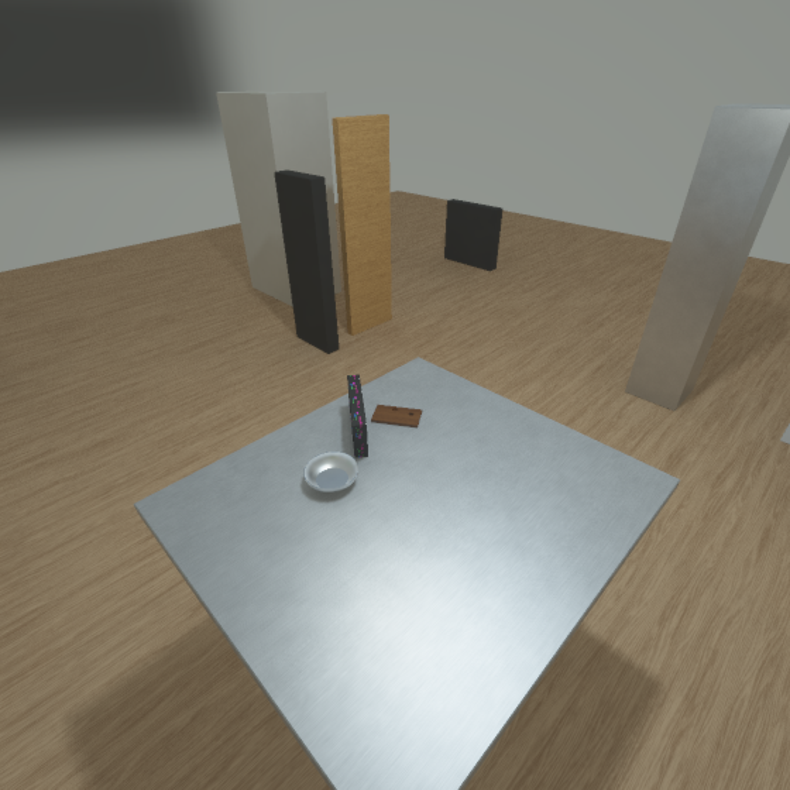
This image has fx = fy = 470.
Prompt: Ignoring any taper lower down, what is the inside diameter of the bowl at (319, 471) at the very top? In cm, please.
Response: 11.2 centimeters.

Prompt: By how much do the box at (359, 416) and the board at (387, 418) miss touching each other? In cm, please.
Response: 1.8 centimeters.

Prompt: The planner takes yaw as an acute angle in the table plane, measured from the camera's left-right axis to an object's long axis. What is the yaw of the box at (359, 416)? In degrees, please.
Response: 82°.

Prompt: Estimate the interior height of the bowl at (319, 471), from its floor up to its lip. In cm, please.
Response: 2.7 centimeters.

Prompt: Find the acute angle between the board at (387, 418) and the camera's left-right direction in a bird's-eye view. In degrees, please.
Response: 12°.

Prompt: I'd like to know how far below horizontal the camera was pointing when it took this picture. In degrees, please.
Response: 34°.

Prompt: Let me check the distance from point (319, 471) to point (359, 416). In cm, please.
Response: 14.7 centimeters.

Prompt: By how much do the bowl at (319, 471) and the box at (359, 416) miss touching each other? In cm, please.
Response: 2.5 centimeters.

